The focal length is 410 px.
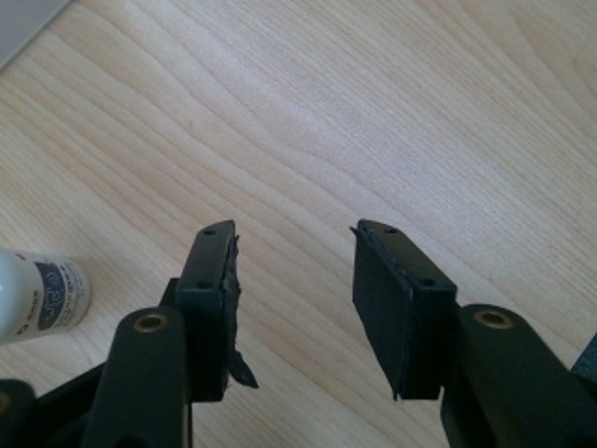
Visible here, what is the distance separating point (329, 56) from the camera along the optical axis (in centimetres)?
17.9

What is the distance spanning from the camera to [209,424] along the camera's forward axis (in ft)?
0.50

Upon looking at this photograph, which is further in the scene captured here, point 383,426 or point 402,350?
point 383,426

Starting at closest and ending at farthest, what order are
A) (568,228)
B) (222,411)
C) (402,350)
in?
(402,350) → (222,411) → (568,228)

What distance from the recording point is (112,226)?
0.16m

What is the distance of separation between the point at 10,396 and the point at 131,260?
0.365 ft

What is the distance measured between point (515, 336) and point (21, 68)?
204 mm

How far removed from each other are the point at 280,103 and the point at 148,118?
5.7cm

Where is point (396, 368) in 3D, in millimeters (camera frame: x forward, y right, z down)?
(79, 18, 28)

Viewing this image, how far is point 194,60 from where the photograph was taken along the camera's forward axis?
17.4 cm

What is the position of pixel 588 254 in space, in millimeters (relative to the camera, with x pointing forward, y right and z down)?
(176, 118, 13)

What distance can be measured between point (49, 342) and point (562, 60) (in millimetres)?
247

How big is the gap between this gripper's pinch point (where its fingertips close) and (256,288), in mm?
55

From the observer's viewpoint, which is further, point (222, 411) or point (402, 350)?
point (222, 411)

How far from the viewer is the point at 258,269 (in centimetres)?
16.3

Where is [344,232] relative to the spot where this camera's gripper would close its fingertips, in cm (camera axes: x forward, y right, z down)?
(5.6, 2.0, -0.3)

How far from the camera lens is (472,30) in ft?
0.61

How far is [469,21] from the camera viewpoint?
0.19 metres

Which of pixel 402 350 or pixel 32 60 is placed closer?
pixel 402 350

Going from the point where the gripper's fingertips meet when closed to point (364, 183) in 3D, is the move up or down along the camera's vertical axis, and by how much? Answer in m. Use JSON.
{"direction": "up", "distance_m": 0.023}

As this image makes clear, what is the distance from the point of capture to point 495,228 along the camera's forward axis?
0.571 ft

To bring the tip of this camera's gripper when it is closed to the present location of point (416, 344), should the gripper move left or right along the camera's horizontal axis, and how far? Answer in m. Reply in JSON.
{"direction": "right", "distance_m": 0.023}

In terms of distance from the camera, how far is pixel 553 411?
5.3 centimetres

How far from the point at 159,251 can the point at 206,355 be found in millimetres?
96

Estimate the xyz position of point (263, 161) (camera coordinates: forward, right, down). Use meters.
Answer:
(0.170, -0.015, -0.026)

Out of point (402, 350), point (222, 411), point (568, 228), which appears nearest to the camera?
point (402, 350)

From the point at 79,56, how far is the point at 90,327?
117mm
